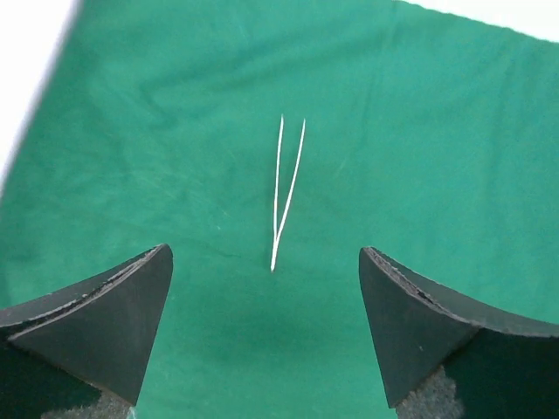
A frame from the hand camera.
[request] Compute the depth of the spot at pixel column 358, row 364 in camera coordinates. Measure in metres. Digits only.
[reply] 0.296
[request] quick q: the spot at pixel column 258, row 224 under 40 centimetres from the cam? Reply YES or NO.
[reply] YES
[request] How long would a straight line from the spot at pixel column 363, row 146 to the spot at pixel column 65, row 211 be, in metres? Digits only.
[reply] 0.271
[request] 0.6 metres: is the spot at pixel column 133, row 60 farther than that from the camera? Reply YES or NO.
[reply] NO
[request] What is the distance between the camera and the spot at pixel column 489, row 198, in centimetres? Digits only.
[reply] 32.3
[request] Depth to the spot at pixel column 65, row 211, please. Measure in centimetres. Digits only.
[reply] 29.3
